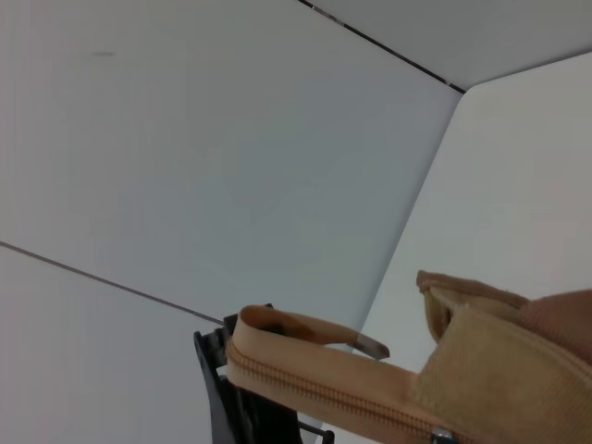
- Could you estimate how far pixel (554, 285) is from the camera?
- about 460mm
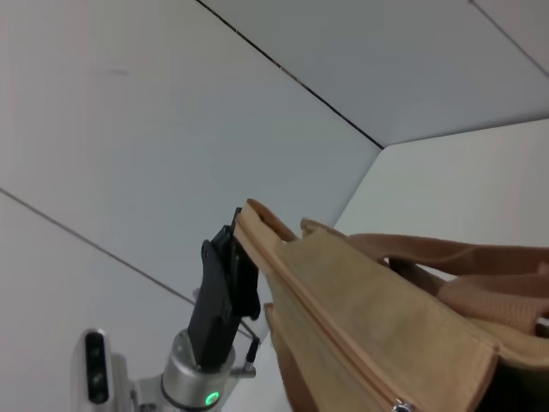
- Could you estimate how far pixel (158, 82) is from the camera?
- about 794mm
